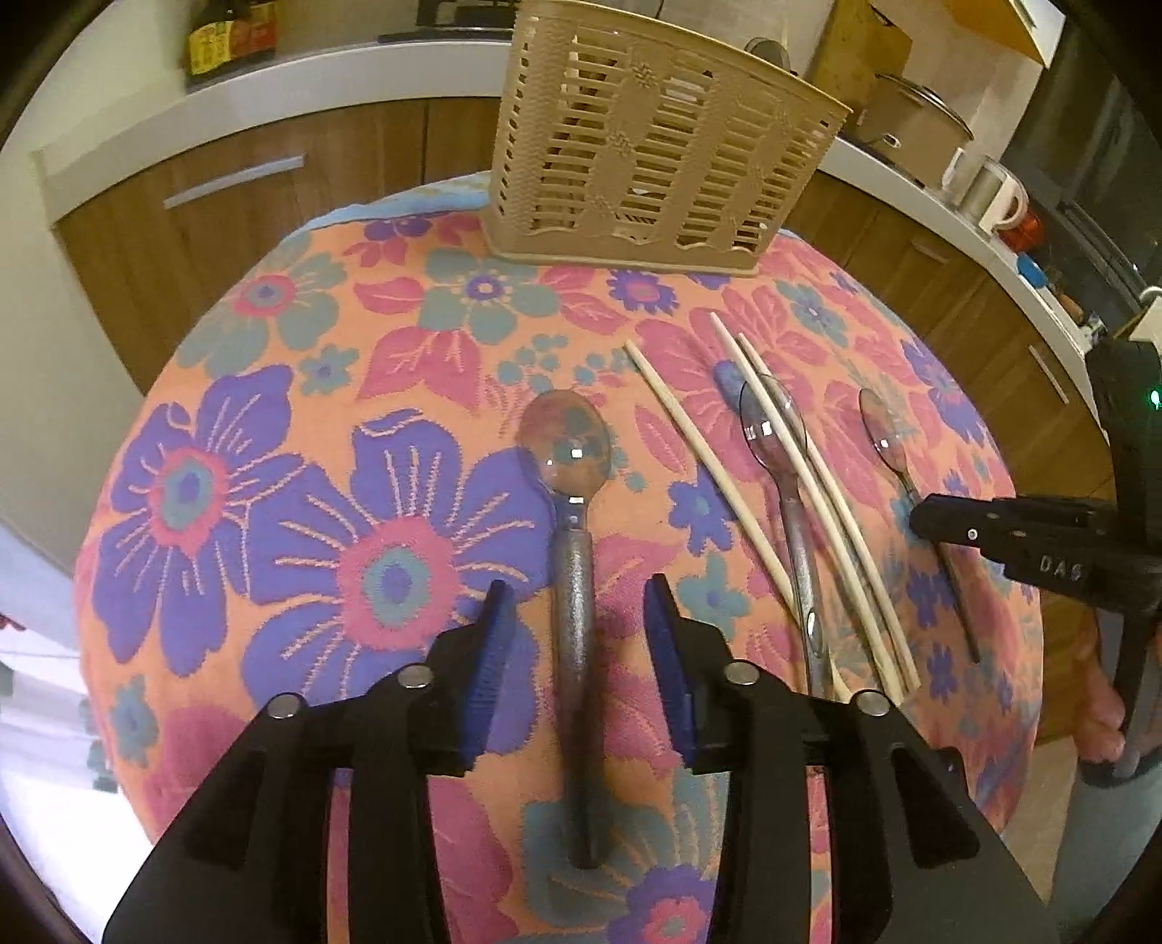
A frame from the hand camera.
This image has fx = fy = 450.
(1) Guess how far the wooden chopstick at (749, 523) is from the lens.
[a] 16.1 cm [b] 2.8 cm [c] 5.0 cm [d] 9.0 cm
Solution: [a] 16.1 cm
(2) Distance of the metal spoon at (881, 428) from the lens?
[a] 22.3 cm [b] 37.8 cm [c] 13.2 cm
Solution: [a] 22.3 cm
